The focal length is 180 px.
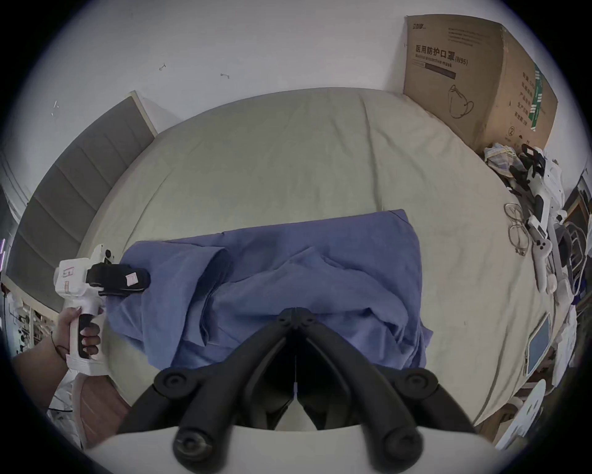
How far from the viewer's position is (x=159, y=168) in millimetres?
416

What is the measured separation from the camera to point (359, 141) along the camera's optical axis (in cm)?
32.1

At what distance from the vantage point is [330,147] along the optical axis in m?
0.317

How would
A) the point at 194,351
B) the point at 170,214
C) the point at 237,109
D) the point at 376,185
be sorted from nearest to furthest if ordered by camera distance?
1. the point at 194,351
2. the point at 376,185
3. the point at 170,214
4. the point at 237,109

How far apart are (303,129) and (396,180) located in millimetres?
259

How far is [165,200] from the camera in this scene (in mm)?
311

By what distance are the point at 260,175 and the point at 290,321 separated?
26.4 cm

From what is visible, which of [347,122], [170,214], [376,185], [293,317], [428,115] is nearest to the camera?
[293,317]

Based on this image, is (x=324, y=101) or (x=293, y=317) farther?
(x=324, y=101)

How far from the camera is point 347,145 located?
1.033 feet

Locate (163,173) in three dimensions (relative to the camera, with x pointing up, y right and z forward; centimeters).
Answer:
(18.2, -37.9, 38.6)

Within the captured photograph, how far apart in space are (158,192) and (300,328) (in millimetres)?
461

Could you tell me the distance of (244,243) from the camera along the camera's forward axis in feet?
0.739

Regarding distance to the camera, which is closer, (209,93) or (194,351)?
(194,351)

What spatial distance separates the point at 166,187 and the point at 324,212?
1.241 feet

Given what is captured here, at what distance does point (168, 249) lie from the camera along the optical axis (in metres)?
0.224

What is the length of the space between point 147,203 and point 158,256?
0.210m

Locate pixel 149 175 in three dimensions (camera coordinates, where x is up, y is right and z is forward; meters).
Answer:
(0.201, -0.476, 0.414)

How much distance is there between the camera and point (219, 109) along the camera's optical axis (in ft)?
2.183

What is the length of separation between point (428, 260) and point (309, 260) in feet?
0.494

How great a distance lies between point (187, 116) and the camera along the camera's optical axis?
0.741 m

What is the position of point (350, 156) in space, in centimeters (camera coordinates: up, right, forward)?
(14.9, 10.0, 29.2)
